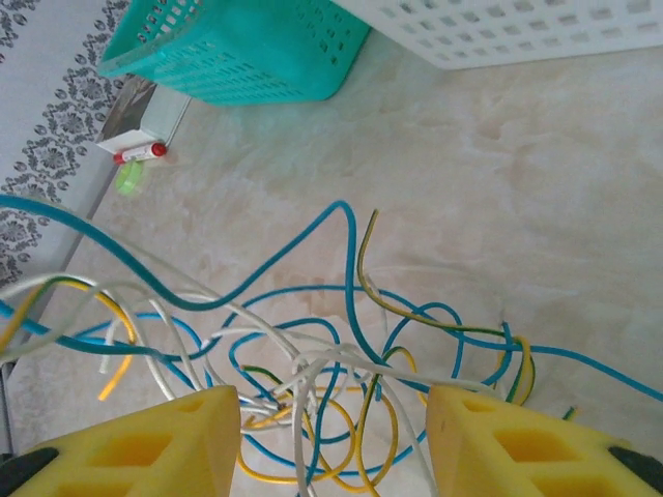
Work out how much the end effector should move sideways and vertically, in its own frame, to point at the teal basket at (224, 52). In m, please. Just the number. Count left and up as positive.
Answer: (0.062, 0.075)
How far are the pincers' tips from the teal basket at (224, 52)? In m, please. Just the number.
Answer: 0.217
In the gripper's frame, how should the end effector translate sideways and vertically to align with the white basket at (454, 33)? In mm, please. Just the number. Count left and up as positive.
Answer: (-52, 82)
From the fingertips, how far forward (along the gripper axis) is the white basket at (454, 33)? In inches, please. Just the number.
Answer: 5.0
